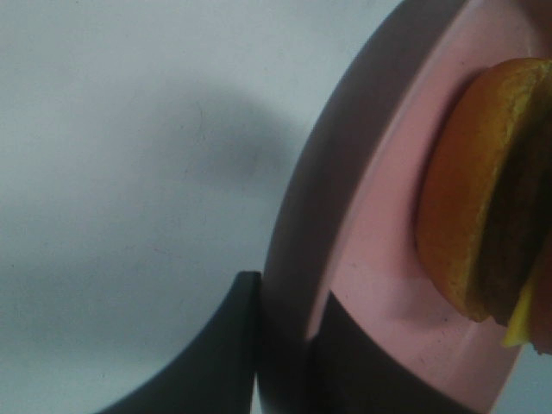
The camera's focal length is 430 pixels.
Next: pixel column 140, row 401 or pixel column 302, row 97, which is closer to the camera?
pixel column 140, row 401
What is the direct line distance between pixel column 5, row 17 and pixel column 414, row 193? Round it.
approx. 8 in
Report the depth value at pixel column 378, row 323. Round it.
approx. 6 in
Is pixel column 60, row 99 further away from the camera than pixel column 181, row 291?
nope
